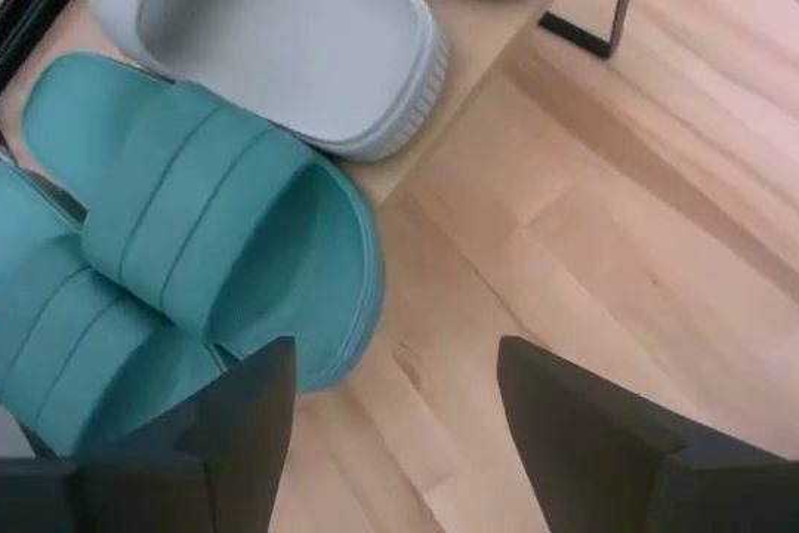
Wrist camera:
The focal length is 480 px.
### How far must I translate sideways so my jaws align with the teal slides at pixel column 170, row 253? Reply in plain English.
The off-center distance of the teal slides at pixel column 170, row 253 from the gripper centerline is 0.09 metres to the left.

